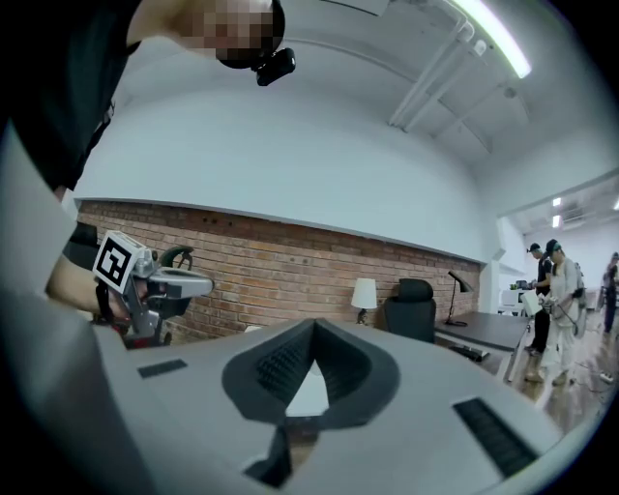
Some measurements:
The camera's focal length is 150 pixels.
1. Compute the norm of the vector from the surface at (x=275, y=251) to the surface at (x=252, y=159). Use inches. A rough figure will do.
26 inches
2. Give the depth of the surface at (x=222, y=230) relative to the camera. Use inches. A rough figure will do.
35 inches
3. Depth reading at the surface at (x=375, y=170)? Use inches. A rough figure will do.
41 inches
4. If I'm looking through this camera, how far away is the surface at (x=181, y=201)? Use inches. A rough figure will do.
28 inches
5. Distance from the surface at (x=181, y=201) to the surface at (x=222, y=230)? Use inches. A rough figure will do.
13 inches
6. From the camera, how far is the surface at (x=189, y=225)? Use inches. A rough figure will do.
33 inches
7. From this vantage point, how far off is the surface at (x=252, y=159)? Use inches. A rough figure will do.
34 inches
